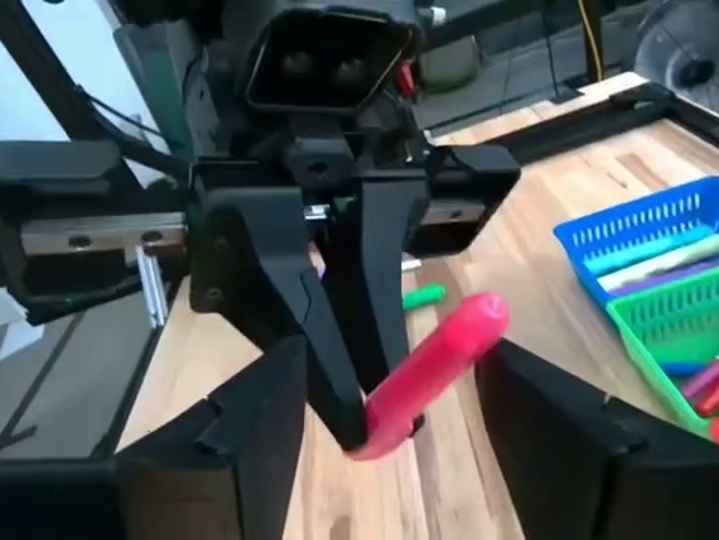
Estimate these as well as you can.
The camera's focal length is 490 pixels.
- Depth of the marker seen at [439, 372] from the viewer in inches? No need to be exact. Answer in JSON.
- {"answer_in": 4}
